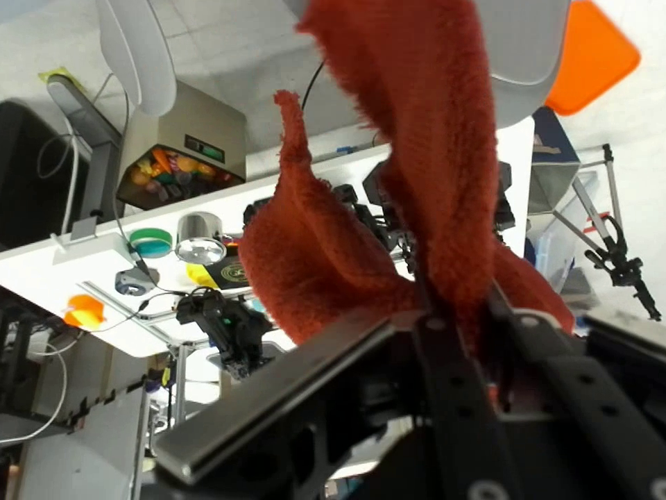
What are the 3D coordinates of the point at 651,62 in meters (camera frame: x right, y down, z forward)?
(0.966, -0.569, 1.483)

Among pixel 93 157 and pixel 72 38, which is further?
pixel 93 157

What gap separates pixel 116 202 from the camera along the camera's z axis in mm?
1461

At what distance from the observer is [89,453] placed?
6.135 ft

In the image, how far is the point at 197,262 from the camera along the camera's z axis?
3.295ft

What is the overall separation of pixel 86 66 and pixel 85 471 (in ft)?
4.434

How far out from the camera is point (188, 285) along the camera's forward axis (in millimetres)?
1175

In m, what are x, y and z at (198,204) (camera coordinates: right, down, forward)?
(-0.253, -0.086, 0.982)

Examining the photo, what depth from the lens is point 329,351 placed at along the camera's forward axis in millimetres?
114

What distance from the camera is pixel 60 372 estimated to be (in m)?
2.020

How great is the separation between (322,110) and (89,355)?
1.315 m

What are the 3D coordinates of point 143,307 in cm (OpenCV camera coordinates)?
(-45.1, 13.9, 125.7)

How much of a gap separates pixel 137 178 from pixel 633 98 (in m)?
1.557

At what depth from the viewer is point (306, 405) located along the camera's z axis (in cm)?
9.9

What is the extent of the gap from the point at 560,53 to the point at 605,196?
162.5cm

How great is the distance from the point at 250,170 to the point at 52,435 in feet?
4.012

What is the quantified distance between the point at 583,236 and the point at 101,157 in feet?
4.876

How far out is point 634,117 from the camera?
164.8 cm

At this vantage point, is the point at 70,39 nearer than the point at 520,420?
No

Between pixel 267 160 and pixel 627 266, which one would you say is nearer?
pixel 627 266

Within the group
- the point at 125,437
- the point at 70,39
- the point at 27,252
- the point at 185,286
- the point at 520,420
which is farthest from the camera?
the point at 125,437

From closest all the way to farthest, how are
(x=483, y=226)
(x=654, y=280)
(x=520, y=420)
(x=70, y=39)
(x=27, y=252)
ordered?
1. (x=520, y=420)
2. (x=483, y=226)
3. (x=27, y=252)
4. (x=70, y=39)
5. (x=654, y=280)

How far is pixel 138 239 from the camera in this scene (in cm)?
103.9
